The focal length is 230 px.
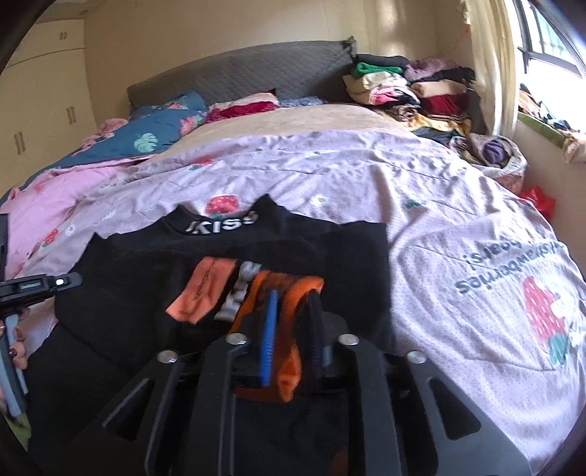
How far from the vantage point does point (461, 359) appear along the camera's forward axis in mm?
110

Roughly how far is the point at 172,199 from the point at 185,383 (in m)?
0.364

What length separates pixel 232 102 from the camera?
1438 millimetres

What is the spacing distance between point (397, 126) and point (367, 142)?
39.5cm

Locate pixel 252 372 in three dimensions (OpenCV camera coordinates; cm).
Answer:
(-1.2, 4.2, 6.2)

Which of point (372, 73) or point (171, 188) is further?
point (372, 73)

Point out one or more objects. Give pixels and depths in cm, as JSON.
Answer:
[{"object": "orange cuff", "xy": [289, 293], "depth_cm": 11.6}, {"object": "black shirt", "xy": [147, 293], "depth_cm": 17.3}, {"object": "lilac quilt", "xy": [421, 205], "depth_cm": 26.1}]

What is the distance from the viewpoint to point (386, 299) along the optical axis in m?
0.153

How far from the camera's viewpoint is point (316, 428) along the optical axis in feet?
0.313

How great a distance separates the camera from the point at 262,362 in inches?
2.65

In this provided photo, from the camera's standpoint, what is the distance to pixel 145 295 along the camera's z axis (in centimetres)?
17.2

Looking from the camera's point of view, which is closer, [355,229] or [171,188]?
[355,229]

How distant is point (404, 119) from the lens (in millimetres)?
1130

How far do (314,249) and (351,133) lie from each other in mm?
442

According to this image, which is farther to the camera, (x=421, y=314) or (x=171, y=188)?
(x=171, y=188)

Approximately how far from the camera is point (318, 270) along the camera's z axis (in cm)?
19.3

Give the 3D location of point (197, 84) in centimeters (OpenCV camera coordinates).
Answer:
(-80.6, -133.6, 146.9)

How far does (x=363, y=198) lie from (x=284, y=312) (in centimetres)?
23.4
